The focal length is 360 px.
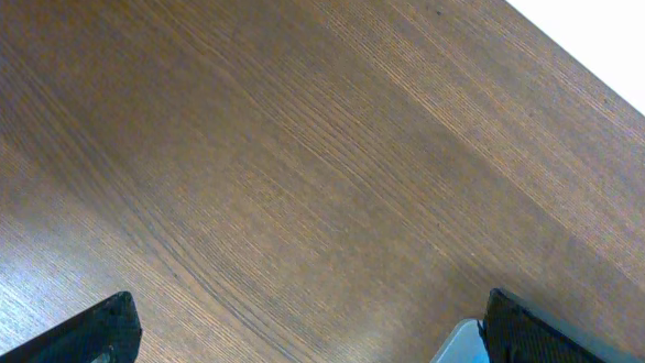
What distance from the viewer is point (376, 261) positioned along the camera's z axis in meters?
0.339

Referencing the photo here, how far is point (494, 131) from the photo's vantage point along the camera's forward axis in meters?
0.359

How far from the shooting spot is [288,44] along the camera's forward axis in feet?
1.142

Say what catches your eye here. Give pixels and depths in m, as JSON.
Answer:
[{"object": "container", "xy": [457, 353], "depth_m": 0.334}]

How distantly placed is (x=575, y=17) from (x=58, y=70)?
1.682 feet

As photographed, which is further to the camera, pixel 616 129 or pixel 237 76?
pixel 616 129

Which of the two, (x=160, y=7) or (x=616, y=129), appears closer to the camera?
(x=160, y=7)

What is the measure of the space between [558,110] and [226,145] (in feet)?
1.101

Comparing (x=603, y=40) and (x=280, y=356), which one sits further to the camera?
(x=603, y=40)

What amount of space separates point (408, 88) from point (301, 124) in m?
0.113

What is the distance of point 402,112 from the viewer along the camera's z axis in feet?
1.156

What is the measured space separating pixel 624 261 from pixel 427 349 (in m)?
0.220

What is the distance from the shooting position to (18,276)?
31.0 cm

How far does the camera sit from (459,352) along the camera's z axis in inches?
13.14

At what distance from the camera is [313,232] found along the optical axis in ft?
1.101

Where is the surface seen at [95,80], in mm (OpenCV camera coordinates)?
(-214, -95, 329)

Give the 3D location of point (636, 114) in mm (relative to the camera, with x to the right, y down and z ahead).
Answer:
(326, -69, 374)

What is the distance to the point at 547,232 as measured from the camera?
1.166 feet
